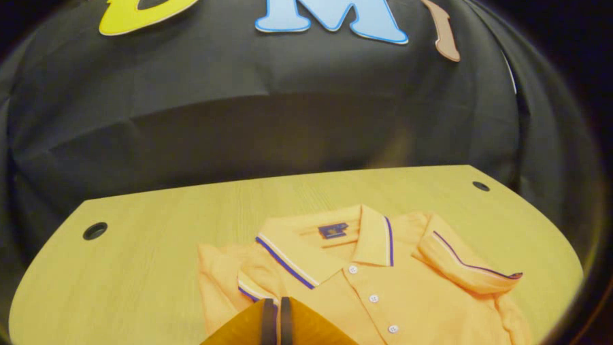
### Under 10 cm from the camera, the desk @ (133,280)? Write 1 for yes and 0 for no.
0

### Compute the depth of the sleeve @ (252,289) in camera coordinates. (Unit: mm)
148 mm

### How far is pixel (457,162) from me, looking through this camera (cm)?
61.6 cm

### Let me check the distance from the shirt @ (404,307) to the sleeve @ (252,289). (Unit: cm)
14.4 cm

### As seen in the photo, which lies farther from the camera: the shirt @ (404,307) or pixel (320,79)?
pixel (320,79)

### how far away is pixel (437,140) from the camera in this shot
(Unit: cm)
56.3 cm

